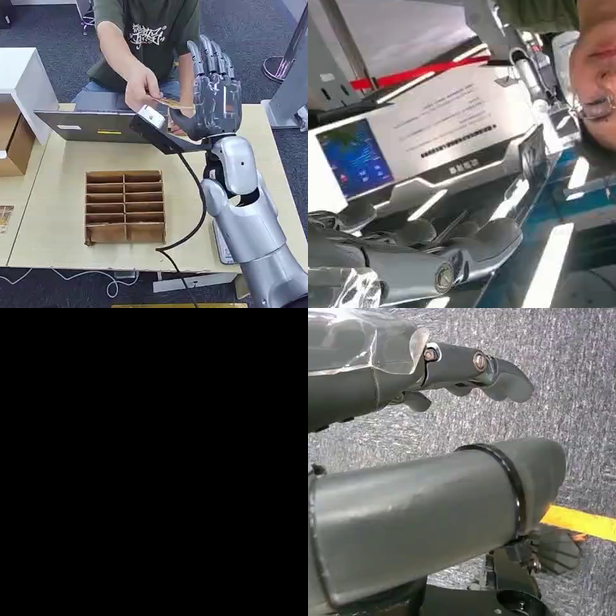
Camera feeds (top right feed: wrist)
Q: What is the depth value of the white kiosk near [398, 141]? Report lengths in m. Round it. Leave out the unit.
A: 6.95
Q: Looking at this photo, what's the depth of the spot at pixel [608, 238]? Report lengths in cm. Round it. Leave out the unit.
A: 323
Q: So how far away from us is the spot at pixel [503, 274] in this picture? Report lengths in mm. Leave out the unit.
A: 3249
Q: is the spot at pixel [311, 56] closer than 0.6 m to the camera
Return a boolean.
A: False
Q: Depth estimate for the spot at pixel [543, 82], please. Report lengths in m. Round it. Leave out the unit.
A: 1.99
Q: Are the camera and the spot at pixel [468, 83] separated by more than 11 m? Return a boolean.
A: False
